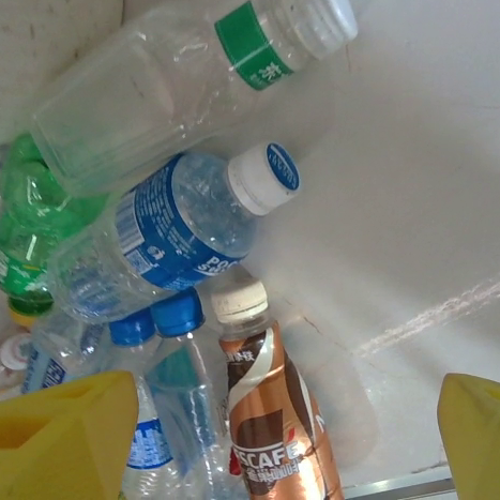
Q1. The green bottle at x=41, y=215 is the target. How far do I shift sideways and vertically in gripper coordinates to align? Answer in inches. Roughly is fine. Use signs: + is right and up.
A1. -6, -1

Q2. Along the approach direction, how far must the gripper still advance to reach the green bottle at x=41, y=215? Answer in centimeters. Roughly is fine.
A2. 16

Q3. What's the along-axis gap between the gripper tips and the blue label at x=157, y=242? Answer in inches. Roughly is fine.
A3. 4

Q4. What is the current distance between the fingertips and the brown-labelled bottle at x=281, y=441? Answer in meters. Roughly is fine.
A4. 0.16

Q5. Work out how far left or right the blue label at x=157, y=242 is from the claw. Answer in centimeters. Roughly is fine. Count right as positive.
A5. -6

